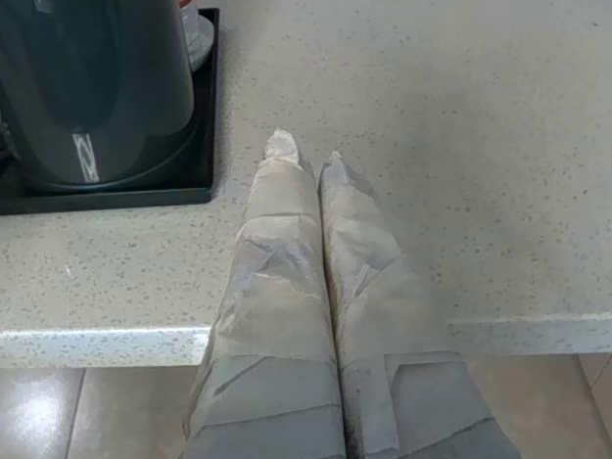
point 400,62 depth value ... 49.0 cm
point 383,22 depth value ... 52.6 cm
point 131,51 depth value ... 33.2 cm
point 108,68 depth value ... 32.9 cm
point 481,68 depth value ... 48.3 cm
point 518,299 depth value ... 34.5 cm
